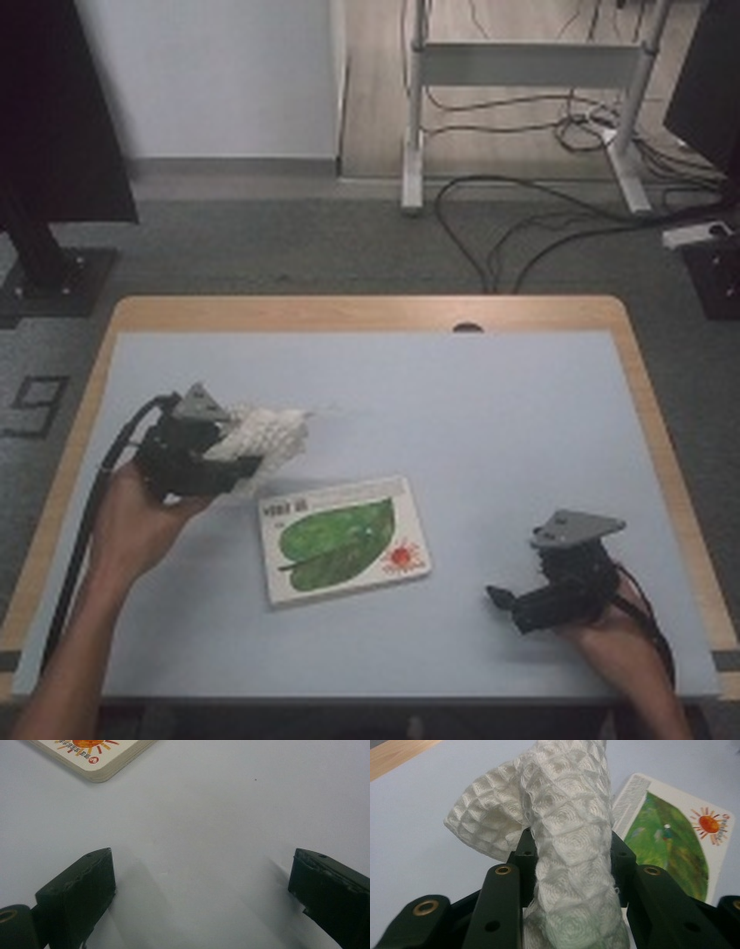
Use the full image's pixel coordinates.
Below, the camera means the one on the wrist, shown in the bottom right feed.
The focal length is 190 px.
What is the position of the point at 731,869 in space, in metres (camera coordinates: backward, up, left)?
(-0.206, -0.027, -0.193)

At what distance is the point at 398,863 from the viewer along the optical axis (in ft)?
0.704

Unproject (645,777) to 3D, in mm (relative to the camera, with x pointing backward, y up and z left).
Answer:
(-246, 87, -118)

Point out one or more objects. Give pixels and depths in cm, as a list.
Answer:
- cloth [568,853]: 6.9 cm

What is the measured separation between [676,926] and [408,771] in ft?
1.149

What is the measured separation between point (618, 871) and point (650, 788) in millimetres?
202

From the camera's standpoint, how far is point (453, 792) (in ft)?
0.830

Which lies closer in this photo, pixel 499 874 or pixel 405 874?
pixel 499 874

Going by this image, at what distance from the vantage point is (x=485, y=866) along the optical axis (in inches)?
8.32

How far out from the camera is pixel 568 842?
7.1 centimetres

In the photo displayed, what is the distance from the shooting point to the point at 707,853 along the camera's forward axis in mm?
202

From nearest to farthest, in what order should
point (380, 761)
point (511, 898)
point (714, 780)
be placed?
point (511, 898) < point (714, 780) < point (380, 761)

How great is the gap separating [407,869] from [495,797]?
0.590ft

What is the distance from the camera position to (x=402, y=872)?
0.210 m

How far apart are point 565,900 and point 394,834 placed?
0.261 metres

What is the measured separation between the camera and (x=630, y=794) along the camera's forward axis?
0.770 feet

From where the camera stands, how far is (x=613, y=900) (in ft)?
0.228

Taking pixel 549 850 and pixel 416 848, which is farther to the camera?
pixel 416 848
